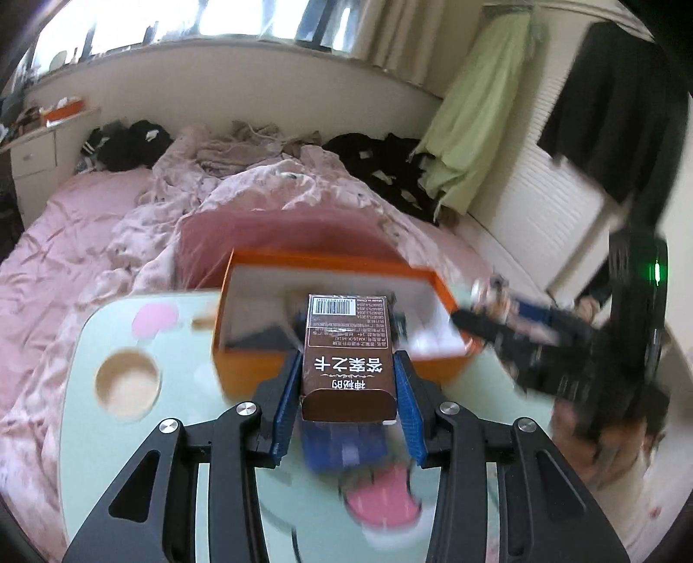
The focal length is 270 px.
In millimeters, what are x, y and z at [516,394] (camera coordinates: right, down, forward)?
(225, 137, 277)

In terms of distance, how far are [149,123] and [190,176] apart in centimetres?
54.9

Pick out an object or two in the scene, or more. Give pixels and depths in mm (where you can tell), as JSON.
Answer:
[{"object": "brown carton", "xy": [349, 360], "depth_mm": 109}, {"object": "orange box", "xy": [329, 264], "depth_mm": 289}, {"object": "table", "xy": [78, 433]}, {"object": "blue tin", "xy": [342, 446], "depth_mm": 177}]

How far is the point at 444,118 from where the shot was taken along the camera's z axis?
0.908 meters

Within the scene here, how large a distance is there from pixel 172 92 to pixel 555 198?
1.671 m

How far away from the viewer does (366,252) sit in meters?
0.370

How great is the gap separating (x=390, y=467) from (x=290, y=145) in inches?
47.54

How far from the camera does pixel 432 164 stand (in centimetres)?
108.1

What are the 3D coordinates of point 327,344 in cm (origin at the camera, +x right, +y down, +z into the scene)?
(-0.8, 2.4, 11.4)

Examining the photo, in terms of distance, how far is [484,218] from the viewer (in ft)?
3.356

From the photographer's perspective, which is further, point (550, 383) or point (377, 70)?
point (377, 70)

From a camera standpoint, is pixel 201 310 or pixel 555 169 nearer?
pixel 201 310

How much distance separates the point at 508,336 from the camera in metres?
0.125

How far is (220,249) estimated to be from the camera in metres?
0.314

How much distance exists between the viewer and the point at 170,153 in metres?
0.767

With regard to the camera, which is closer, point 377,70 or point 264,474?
point 264,474

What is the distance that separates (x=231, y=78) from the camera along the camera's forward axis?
846 mm

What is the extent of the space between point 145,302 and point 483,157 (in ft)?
3.751
